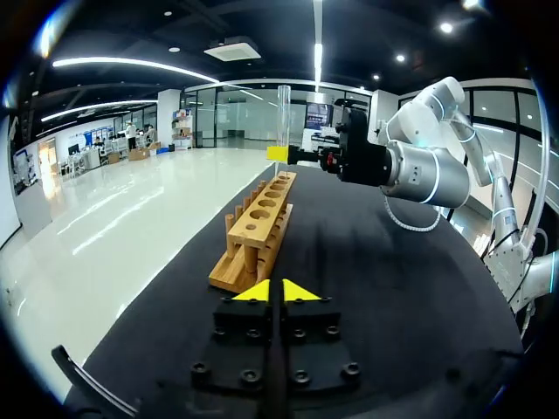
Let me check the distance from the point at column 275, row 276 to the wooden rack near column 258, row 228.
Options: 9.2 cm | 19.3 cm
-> 9.2 cm
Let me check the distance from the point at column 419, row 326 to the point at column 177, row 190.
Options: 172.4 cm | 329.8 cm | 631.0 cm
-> 329.8 cm
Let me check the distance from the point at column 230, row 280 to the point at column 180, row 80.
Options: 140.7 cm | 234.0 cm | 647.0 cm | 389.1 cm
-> 647.0 cm
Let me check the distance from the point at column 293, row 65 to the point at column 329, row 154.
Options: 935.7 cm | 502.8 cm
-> 502.8 cm
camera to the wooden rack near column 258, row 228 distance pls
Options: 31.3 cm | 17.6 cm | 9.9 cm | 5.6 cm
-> 17.6 cm
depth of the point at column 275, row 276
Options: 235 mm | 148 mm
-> 235 mm
